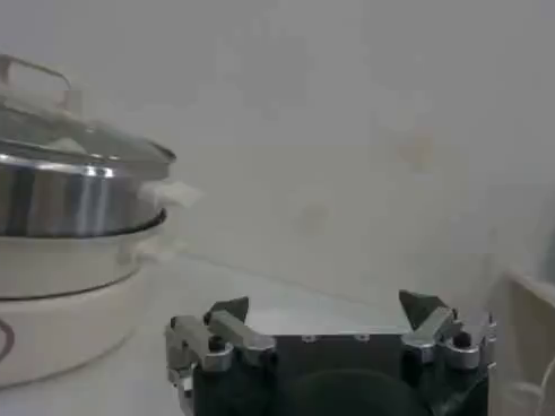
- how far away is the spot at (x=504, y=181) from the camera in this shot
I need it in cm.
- 69.2 cm
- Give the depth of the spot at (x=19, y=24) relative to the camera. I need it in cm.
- 70.1 cm
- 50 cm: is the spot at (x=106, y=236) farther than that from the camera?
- no
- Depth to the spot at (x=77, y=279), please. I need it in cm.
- 35.4 cm
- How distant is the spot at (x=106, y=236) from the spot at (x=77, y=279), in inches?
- 1.8 in
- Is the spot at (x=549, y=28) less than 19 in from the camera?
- no
